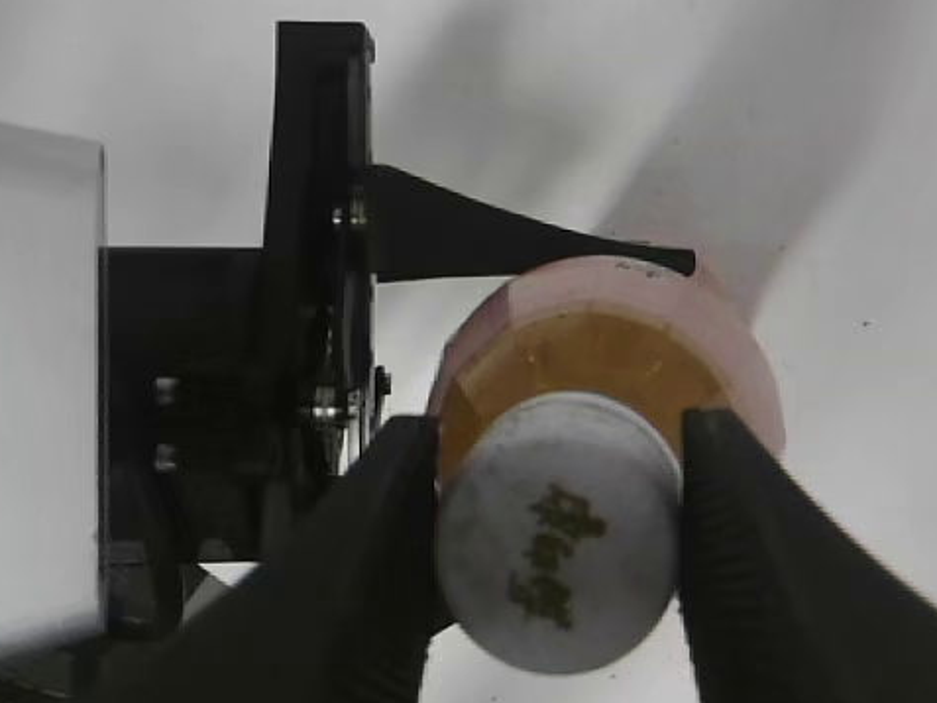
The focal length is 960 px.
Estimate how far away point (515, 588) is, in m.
0.110
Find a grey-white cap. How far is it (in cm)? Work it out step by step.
Location: (556, 523)
Opposite edges: (552, 672), (563, 392)
Span in the image = sqrt((563 - 552)^2 + (672 - 392)^2) = 280 px
Real span ≈ 3.2 cm
Depth = focal length * real span / span in the image = 960 * 3.2 / 280 = 11.0 cm
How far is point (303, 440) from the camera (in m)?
0.180
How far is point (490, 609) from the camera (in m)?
0.111
